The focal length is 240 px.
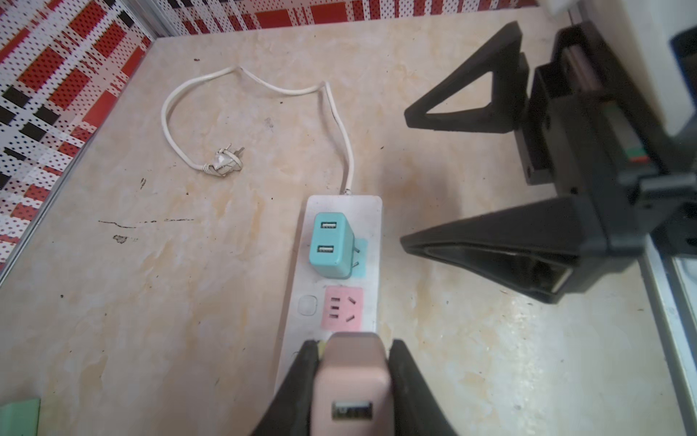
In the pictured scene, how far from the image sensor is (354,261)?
0.726 feet

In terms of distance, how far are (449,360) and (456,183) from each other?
0.161m

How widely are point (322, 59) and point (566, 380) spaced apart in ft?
1.466

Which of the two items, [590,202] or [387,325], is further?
[387,325]

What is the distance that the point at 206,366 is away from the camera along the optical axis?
237mm

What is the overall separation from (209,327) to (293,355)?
0.363 feet

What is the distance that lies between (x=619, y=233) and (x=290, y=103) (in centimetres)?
36.3

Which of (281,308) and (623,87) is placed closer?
(623,87)

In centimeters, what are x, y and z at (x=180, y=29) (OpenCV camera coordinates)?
(-37.8, -37.6, 53.2)

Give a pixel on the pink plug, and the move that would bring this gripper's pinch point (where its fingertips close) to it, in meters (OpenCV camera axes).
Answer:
[350, 381], offset (0.000, -0.003, -0.019)

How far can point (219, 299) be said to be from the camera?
260mm

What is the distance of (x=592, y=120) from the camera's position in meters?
0.098

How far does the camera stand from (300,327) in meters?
0.207

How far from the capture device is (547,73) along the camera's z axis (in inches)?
5.59

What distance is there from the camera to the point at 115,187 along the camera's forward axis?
13.64 inches

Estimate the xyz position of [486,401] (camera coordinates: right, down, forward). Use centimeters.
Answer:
(10.4, 13.7, 19.3)

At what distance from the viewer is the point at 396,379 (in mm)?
75
